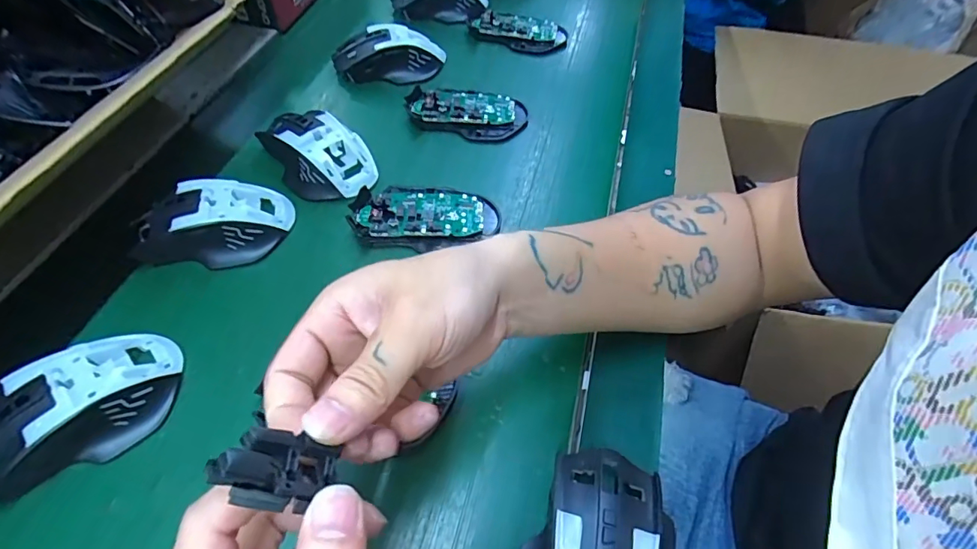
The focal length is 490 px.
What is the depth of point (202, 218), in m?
0.351
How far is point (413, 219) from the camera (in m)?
0.387
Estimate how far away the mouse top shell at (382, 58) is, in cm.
51.3
